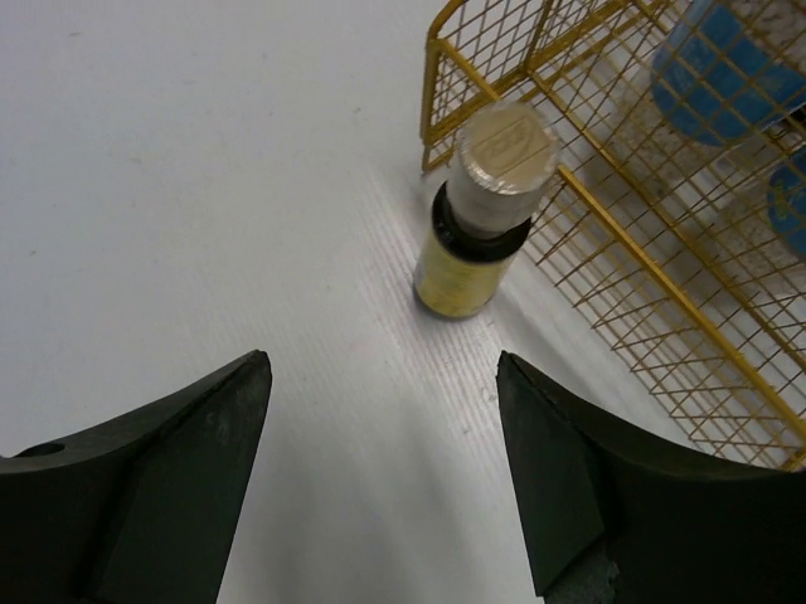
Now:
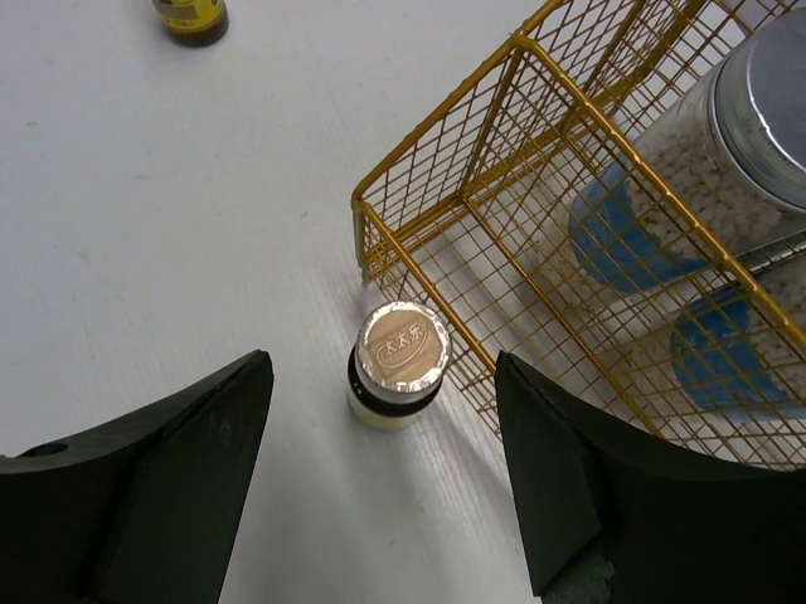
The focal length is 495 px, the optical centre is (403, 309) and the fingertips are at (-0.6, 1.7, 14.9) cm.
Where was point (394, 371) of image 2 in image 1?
[509, 170]
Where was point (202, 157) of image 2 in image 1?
[248, 57]
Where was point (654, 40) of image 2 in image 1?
out of view
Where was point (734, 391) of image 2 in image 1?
out of view
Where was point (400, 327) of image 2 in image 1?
[506, 127]
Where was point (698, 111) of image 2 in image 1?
out of view
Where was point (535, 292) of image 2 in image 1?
[610, 164]
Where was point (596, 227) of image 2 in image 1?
[694, 51]
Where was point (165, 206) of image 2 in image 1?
[215, 109]
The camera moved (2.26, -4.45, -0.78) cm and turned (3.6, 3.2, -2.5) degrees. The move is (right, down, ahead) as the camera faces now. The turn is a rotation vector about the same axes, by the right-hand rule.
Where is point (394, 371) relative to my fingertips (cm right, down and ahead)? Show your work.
Same point in image 1: (509, 170)
Lens distortion: small
Corrected for the turn = (509, 170) rotated by (-3.6, -3.2, 2.5) degrees = (484, 208)
Shift in y = 208 − 371 = -163 px
Pixels from centre = 208 − 309 = -101 px
Depth = (focal length × move down − pixels from centre × move ahead) / shift = (495 × (-4.45) − (-101) × (-0.78)) / (-163) = (-2202.75 − 78.78) / (-163) = -2281.53 / (-163) = 14.0 cm
Right of the camera = (x − centre x) × depth / focal length = (394 − 403) × 14.0 / 495 = -0.3 cm
Down from the camera = (y − centre y) × depth / focal length = (371 − 309) × 14.0 / 495 = 1.8 cm
From the fingertips = (right, down, depth) − fingertips = (-0.3, 1.8, 14.0) − (-0.6, 1.7, 14.9) = (0.3, 0.1, -0.9) cm
Between the fingers? yes
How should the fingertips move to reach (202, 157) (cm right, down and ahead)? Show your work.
Same point in image 1: (248, 57)
Lens distortion: small
Corrected for the turn = (248, 57) rotated by (-3.6, -3.2, 2.5) degrees = (233, 84)
Shift in y = 84 − 157 = -73 px
Pixels from centre = 84 − 309 = -225 px
Depth = (focal length × move down − pixels from centre × move ahead) / shift = (495 × (-4.45) − (-225) × (-0.78)) / (-73) = (-2202.75 − 175.5) / (-73) = -2378.25 / (-73) = 32.6 cm
Right of the camera ≈ -13.4 cm
Down from the camera ≈ -10.1 cm
From the fingertips = (right, down, depth) − fingertips = (-13.4, -10.1, 32.6) − (-0.6, 1.7, 14.9) = (-12.8, -11.8, 17.7) cm
Between the fingers? no
